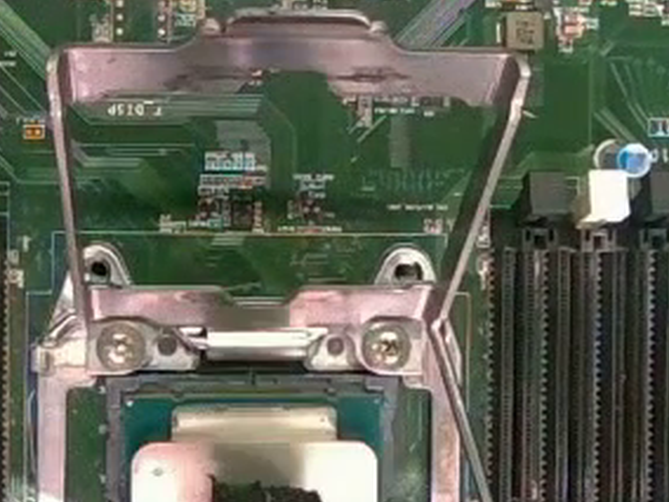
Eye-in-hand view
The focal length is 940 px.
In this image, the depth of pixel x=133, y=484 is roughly 15.2 centimeters.
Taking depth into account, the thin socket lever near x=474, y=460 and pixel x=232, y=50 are 9.9 centimeters apart.
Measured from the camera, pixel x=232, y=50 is 10.9 centimeters away.
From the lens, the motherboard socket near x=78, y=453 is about 16.5 centimeters away.
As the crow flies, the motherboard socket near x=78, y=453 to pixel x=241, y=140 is 6.3 centimeters.
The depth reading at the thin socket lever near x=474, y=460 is 17.8 centimeters.
